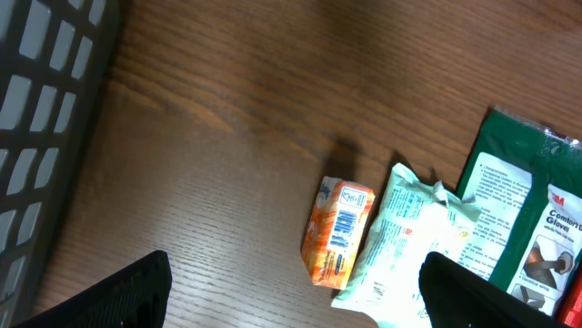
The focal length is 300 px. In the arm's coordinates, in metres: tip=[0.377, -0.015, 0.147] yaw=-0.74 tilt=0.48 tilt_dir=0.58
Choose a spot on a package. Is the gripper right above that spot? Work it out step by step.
Package: pixel (344, 199)
Spot straight below the gripper: (268, 204)
Error right in the picture ≈ 0.049 m
Error up in the picture ≈ 0.010 m
Picture right, in the arm's axes = (cos(yaw), sin(yaw)) = (cos(-0.74), sin(-0.74)) = (0.738, -0.674)
Picture up, in the arm's axes = (-sin(yaw), cos(yaw)) = (0.674, 0.738)
Move = error right × picture right + error up × picture up = 0.049 × (0.738, -0.674) + 0.010 × (0.674, 0.738) = (0.043, -0.026) m
New position = tip + move = (0.377, -0.015) + (0.043, -0.026) = (0.420, -0.041) m
Distance to move = √(0.043² + (-0.026)²) = 0.050 m
Lined up (within 0.02 m)? 0.050 ≥ 0.02, so no
